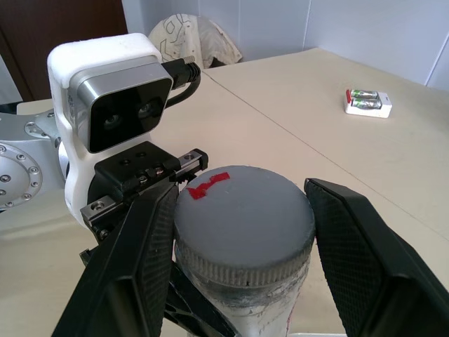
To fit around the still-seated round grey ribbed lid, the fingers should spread 4.5 cm.
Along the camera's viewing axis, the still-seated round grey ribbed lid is 8.9 cm out.
